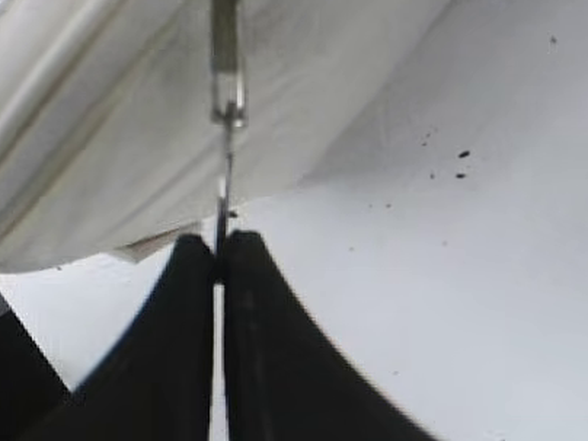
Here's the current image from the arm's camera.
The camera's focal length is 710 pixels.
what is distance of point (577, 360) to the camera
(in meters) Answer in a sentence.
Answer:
Seen from the camera, point (577, 360) lies at a depth of 0.201 m.
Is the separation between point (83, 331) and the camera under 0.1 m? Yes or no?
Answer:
No
